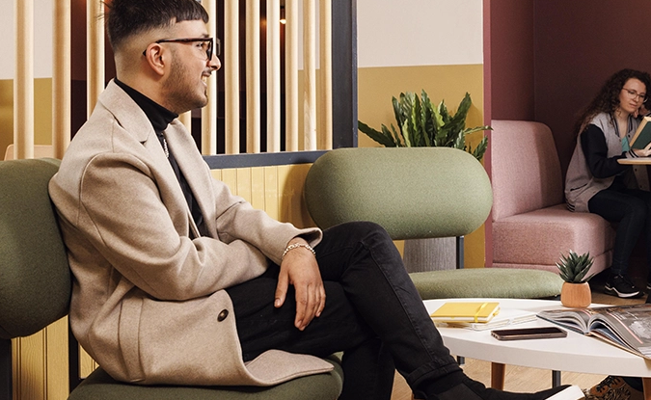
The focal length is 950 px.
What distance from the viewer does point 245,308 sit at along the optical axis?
2.06 metres

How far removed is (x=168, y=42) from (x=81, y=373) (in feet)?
3.81

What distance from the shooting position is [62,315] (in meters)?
1.97

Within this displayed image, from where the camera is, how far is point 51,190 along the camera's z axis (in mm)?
1978

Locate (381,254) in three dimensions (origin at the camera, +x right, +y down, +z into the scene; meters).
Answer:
(0.13, 0.12, 2.13)

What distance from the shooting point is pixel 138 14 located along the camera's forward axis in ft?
7.05

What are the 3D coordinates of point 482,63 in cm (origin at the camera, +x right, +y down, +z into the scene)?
(86, -75, 515)

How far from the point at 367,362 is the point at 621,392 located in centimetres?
90

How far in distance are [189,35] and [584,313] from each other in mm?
1163

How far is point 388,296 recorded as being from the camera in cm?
210

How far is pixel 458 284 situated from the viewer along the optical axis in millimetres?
3025

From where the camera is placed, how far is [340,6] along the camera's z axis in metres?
4.22

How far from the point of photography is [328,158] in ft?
11.2

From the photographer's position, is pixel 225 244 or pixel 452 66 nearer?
pixel 225 244

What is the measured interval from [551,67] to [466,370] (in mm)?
2999

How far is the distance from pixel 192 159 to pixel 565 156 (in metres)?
4.45

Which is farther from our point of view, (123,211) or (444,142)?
(444,142)

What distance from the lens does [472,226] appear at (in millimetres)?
3581

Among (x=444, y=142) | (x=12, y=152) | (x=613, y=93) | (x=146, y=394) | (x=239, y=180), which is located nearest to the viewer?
(x=146, y=394)

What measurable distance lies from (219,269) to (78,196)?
12.6 inches

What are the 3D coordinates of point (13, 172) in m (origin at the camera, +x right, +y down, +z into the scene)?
(-0.62, -0.06, 1.97)

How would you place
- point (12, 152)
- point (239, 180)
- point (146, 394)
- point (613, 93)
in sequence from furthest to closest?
point (613, 93) > point (239, 180) > point (12, 152) > point (146, 394)

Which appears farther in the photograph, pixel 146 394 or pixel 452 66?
pixel 452 66
